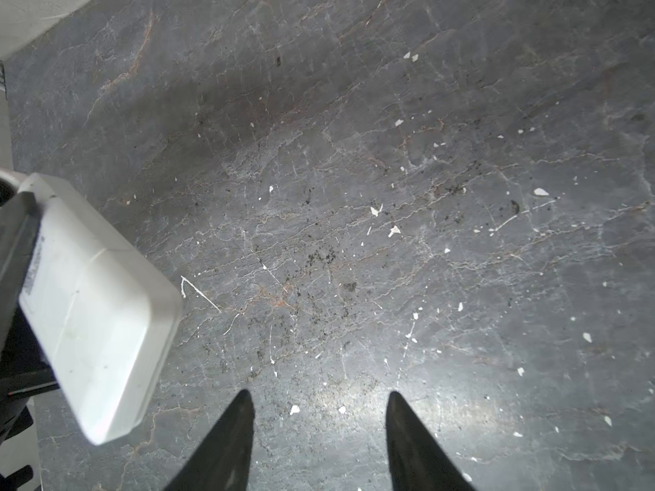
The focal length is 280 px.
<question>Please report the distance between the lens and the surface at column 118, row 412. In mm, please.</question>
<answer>Roughly 87 mm</answer>
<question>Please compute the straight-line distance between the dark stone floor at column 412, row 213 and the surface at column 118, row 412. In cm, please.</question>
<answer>Roughly 22.6 cm</answer>
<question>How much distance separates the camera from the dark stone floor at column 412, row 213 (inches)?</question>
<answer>Roughly 9.7 in</answer>
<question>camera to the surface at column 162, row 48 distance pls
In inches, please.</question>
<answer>Roughly 13.2 in</answer>
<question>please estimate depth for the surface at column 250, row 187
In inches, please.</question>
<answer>Roughly 11.7 in</answer>
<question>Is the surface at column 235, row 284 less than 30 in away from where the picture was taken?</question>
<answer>Yes</answer>
